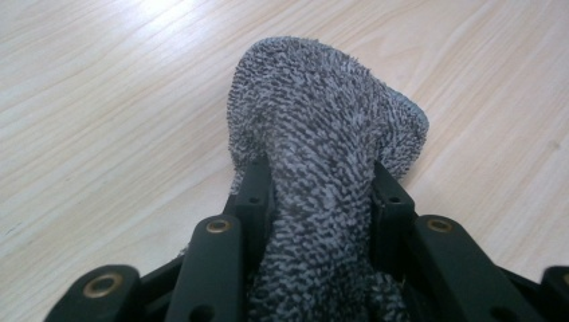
**From the camera, how far is the spot at pixel 20,250? I need it in centimetres. Round it.**
12 cm.

**Does the cloth at 322,141 sit beyond the 10 cm mark from the camera? Write 1 for yes and 0 for no.**
0

**From the camera's point of view, which is nearer: the spot at pixel 8,173 or the spot at pixel 368,189?**
The spot at pixel 368,189.

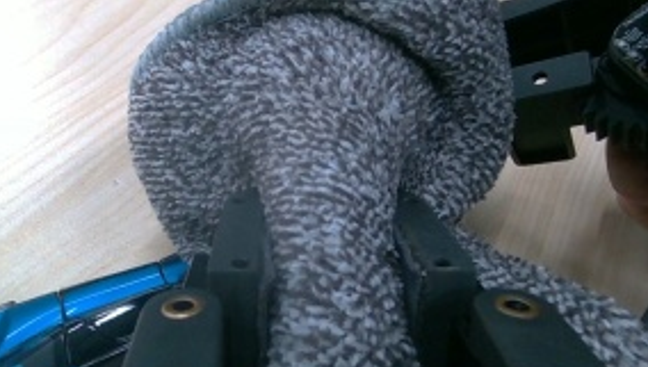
**From the camera, how far is the towel at 338,153? I need it in centimetres. Round it.**
9 cm.

**Does the spot at pixel 544,222 sit beyond the 30 cm mark from the camera? Write 1 for yes and 0 for no.**
0

**From the camera's point of view, which is nearer: the spot at pixel 83,137 or the spot at pixel 281,340?**
The spot at pixel 281,340.

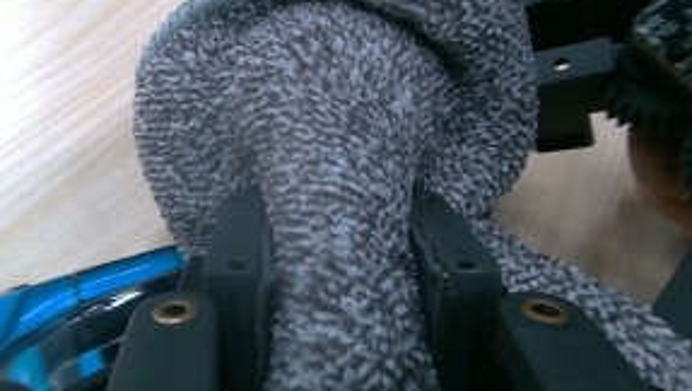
**From the camera, how far is the spot at pixel 406,310? I need it in centimetres. Round it.**
7 cm.

**Does the cloth at 348,133 sit beyond the 20 cm mark from the camera? Write 1 for yes and 0 for no.**
0

**From the camera's point of view, which is nearer: the spot at pixel 225,380 or the spot at pixel 124,141?**
The spot at pixel 225,380.

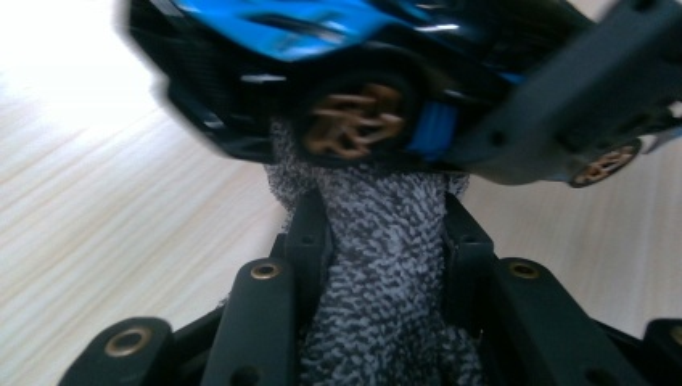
**From the camera, how far is the spot at pixel 79,224? I need it in centimetres. Round it.**
15 cm.

**Does the cloth at 378,266 sit beyond the 10 cm mark from the camera? Write 1 for yes and 0 for no.**
0

**From the camera's point of view, which is nearer: the spot at pixel 423,229 or the spot at pixel 18,179?**
The spot at pixel 423,229.

